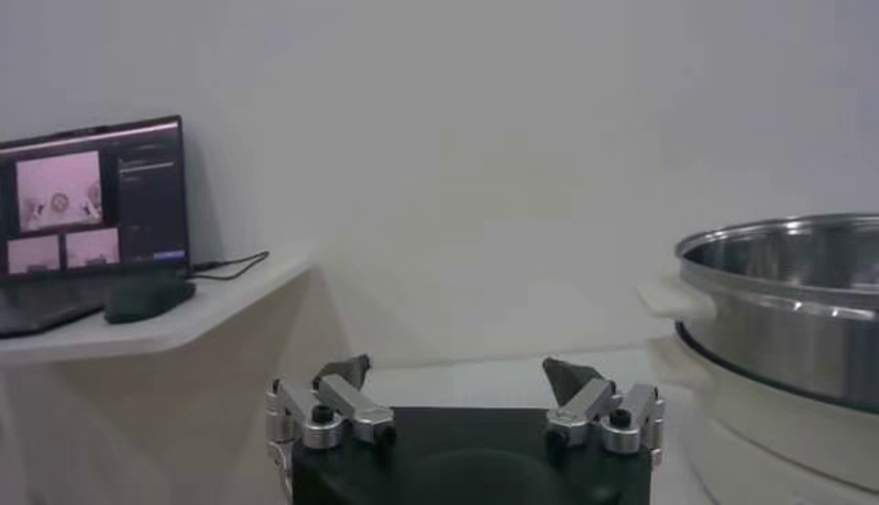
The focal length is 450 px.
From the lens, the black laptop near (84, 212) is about 72.6 centimeters away.
